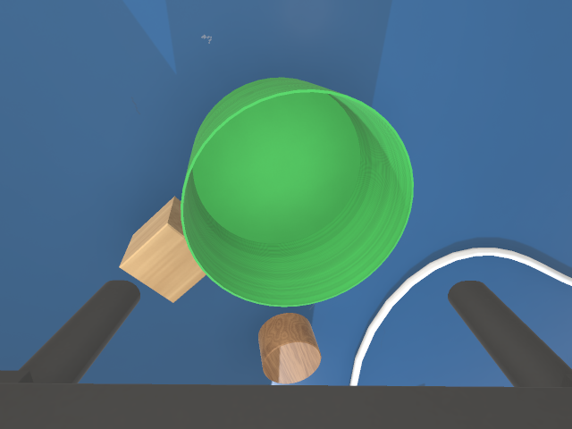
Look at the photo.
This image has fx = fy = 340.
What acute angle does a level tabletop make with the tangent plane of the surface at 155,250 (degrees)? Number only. 0
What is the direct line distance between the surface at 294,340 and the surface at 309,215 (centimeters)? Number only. 8.9
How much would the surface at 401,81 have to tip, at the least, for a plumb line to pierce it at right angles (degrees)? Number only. 0
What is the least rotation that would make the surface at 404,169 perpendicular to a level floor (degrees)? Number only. 0
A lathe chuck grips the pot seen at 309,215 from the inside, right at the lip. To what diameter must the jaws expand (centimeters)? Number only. 10.4
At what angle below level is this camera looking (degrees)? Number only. 62
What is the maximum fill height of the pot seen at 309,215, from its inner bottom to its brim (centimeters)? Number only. 6.2
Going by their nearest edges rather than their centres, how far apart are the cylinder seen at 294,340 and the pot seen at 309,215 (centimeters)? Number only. 6.3
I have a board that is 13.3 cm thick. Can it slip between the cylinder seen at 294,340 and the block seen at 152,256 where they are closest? No
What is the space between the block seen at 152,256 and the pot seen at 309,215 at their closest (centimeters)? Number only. 0.4
